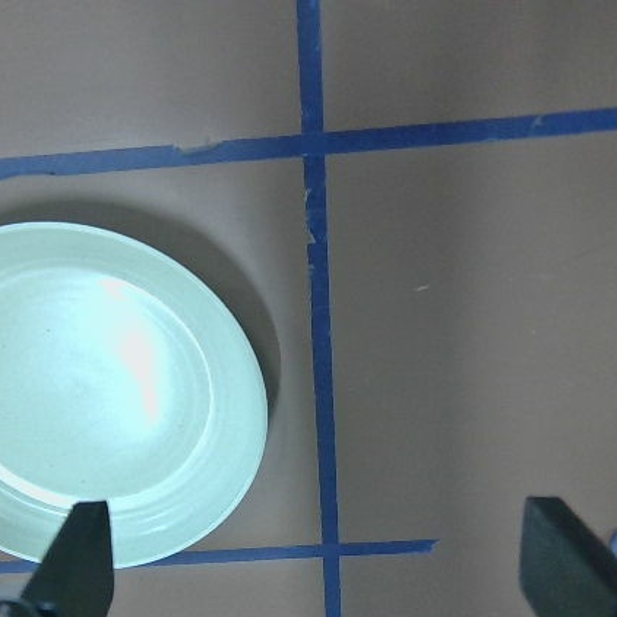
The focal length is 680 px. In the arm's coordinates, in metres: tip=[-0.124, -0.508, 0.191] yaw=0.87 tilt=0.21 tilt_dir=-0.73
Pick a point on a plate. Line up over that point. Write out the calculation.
Plate: at (57, 369)
Where the gripper would land: (299, 270)
Error right in the picture ≈ -0.125 m
Error up in the picture ≈ -0.049 m
Picture right, in the arm's axes = (cos(yaw), sin(yaw)) = (cos(0.87), sin(0.87)) = (0.645, 0.764)
Picture up, in the arm's axes = (-sin(yaw), cos(yaw)) = (-0.764, 0.645)
Move = error right · picture right + error up · picture up = -0.125 · (0.645, 0.764) + (-0.049) · (-0.764, 0.645) = (-0.043, -0.127) m
New position = tip + move = (-0.124, -0.508) + (-0.043, -0.127) = (-0.167, -0.635) m
Distance to move = √((-0.043)² + (-0.127)²) = 0.134 m
Lined up to begin with (within 0.02 m)? 0.134 ≥ 0.02, so no
